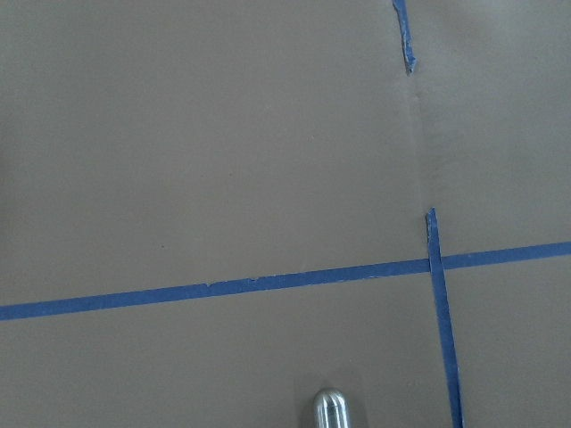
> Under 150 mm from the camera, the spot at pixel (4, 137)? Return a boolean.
false
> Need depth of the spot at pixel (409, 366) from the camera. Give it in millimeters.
297 mm
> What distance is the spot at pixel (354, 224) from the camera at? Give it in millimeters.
306 mm
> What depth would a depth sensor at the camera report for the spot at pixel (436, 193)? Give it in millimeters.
312 mm
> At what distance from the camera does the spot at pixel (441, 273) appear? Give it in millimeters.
306 mm
